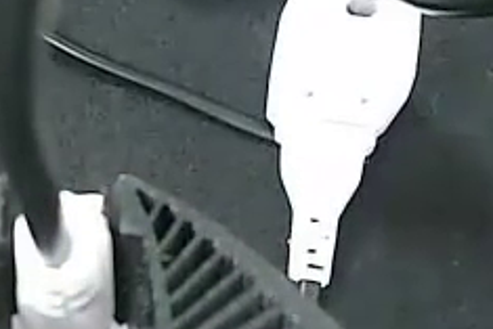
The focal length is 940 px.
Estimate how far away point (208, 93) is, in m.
0.238
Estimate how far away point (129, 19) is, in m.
0.247
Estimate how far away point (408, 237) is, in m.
0.222
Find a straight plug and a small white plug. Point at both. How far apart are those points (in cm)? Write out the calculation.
Straight plug: pixel (343, 86), depth: about 20.7 cm
Small white plug: pixel (68, 317), depth: about 12.3 cm
Difference in the image plane: about 6.0 cm
Depth difference = 20.7 - 12.3 = 8.4 cm
Total distance = sqrt(difference in the image plane^2 + depth difference^2) = sqrt(6.0^2 + 8.4^2) = 10.3 cm
